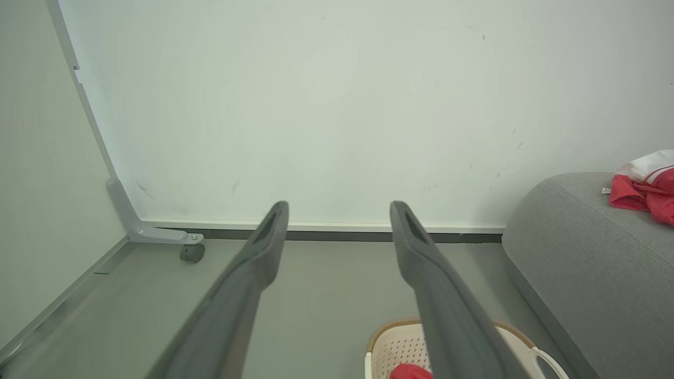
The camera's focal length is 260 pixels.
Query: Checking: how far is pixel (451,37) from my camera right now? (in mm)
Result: 547
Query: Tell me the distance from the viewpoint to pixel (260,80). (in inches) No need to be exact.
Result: 23
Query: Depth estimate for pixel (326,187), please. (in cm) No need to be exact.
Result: 73
